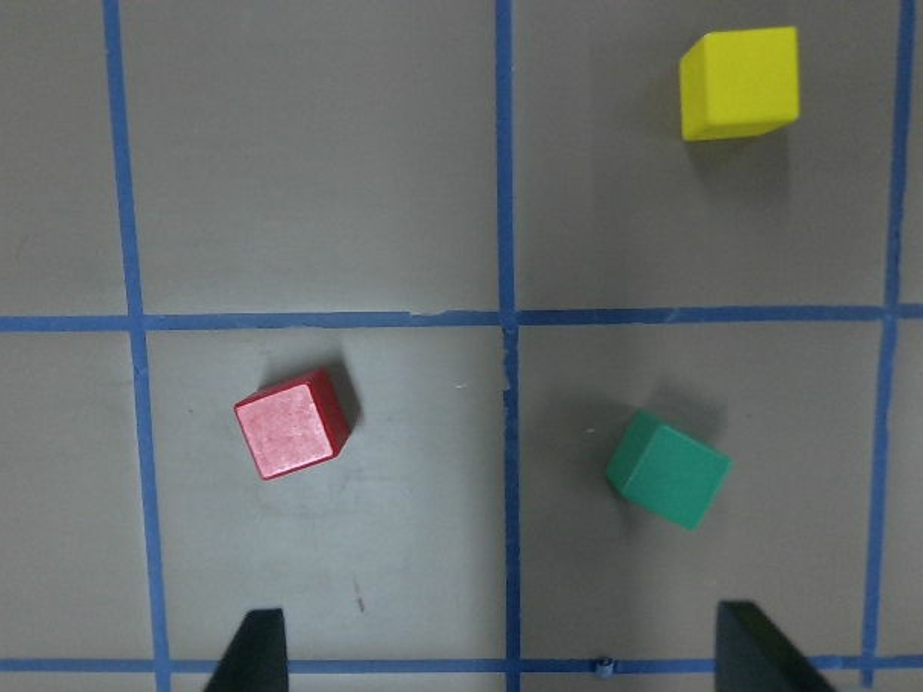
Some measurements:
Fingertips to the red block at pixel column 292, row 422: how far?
About 0.272 metres
